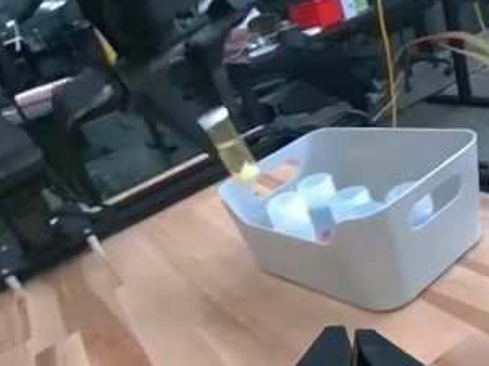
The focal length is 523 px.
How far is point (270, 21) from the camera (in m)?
2.963
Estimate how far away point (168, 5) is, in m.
0.371
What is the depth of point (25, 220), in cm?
65.8
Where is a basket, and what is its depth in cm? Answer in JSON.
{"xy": [383, 223], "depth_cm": 34.1}
